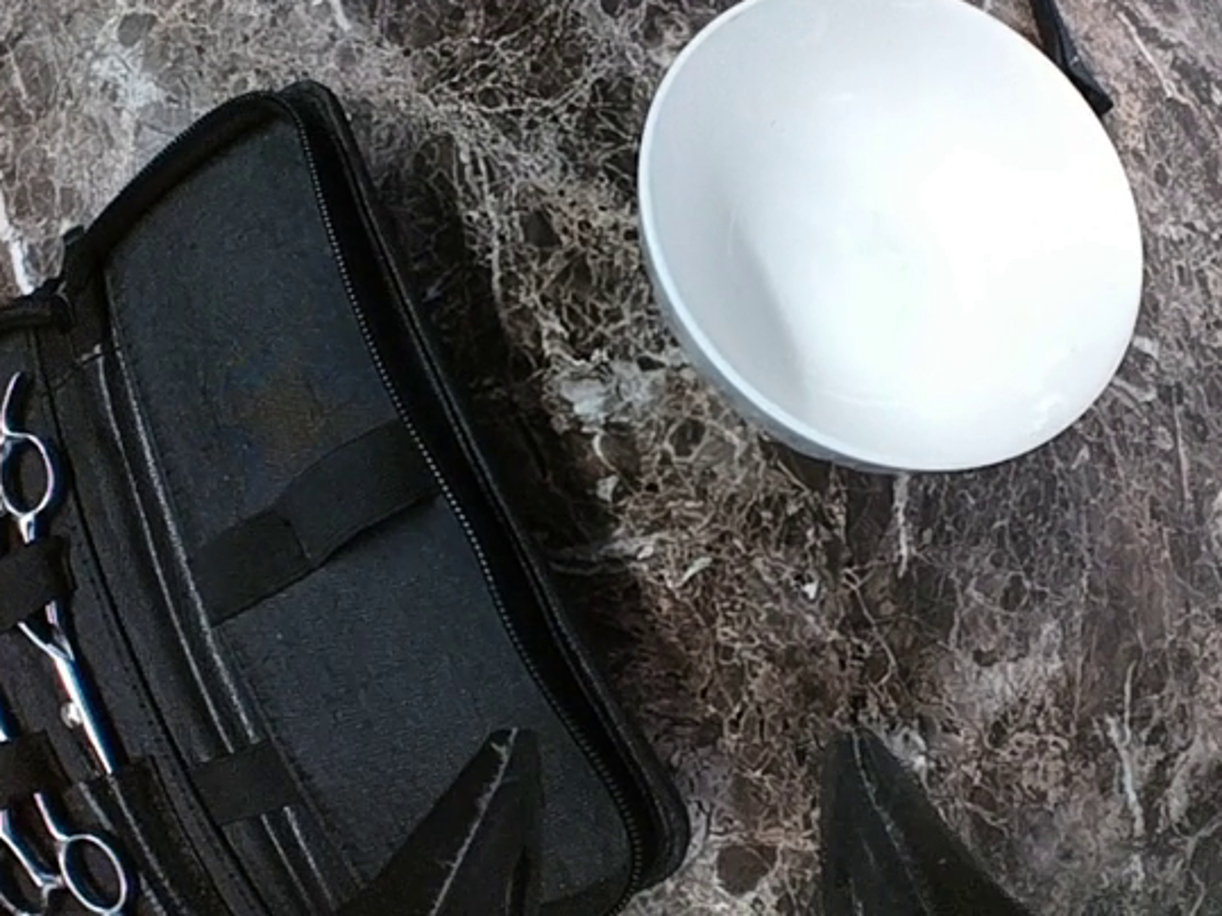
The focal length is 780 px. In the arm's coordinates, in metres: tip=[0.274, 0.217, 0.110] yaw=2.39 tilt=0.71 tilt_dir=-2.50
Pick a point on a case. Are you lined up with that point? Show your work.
Case: at (270, 372)
Where the gripper would land, going straight down: (626, 671)
Error right in the image: about -0.088 m
Error up in the image: about 0.069 m
Image right, in the arm's axes = (cos(yaw), sin(yaw)) = (cos(2.39), sin(2.39)) = (-0.731, 0.683)
Image up, in the arm's axes = (-sin(yaw), cos(yaw)) = (-0.683, -0.731)
Move = error right * image right + error up * image up = -0.088 * (-0.731, 0.683) + 0.069 * (-0.683, -0.731) = (0.017, -0.111) m
New position = tip + move = (0.274, 0.217) + (0.017, -0.111) = (0.291, 0.106) m
Length of the move = sqrt(0.017^2 + (-0.111)^2) = 0.112 m
Lined up (within 0.02 m)? 0.112 >= 0.02, so no
